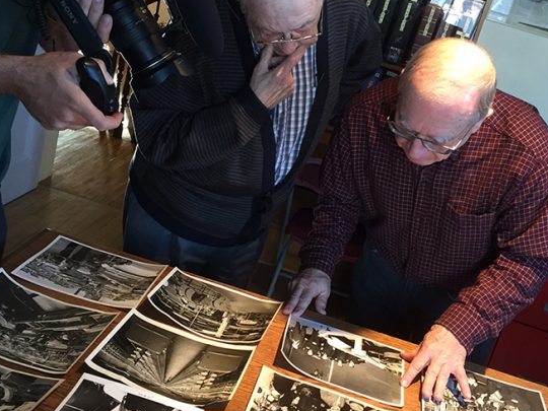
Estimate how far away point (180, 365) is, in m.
0.98
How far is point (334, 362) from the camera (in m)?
1.11
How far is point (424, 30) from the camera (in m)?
2.62
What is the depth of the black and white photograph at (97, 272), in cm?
116.1
